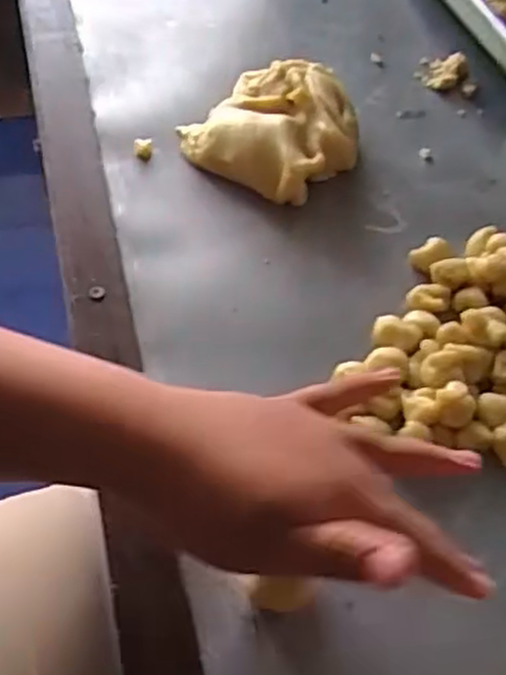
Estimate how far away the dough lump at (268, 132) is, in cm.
56.5
